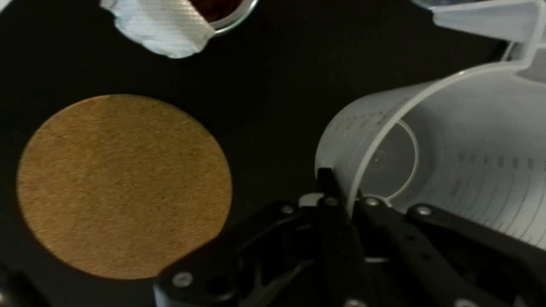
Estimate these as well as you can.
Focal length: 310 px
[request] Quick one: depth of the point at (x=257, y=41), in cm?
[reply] approx. 27.5cm
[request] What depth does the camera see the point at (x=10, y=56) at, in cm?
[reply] approx. 24.9cm
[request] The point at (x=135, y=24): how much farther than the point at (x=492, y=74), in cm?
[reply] approx. 6.6cm
